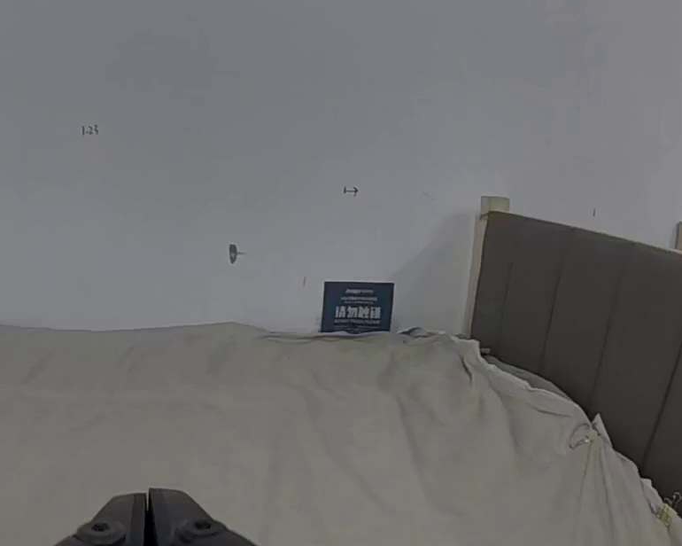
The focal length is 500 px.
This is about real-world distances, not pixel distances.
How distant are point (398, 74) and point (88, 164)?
2.523 feet

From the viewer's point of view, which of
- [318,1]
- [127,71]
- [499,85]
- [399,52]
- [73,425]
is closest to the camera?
[73,425]

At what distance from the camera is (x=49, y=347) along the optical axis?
35.00 inches

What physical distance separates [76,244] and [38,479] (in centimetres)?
71.8

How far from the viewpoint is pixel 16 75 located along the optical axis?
940 mm

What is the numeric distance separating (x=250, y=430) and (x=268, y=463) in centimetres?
8.2

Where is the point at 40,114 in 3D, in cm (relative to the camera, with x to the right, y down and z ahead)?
(-67.0, -38.0, 97.5)

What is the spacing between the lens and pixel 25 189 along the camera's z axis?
999 millimetres

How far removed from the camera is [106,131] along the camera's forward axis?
1026 millimetres

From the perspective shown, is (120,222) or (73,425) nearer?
(73,425)

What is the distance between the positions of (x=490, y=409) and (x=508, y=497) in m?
0.23

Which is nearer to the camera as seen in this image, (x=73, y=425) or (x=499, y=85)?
(x=73, y=425)

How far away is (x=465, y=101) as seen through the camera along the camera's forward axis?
123.1 centimetres

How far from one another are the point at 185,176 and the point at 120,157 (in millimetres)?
160

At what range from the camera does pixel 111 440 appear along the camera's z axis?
0.60 meters

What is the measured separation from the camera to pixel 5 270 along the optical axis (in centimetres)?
102.1

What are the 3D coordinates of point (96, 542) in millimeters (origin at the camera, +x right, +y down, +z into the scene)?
(-40, 48, 73)

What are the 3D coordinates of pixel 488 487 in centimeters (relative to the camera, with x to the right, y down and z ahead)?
(20.1, 25.9, 59.8)

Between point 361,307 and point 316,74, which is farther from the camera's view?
point 361,307

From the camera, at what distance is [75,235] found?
41.44 inches

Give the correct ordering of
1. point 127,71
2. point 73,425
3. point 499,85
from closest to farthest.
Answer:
1. point 73,425
2. point 127,71
3. point 499,85

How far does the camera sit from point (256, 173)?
44.71 inches

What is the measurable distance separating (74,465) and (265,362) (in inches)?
18.05
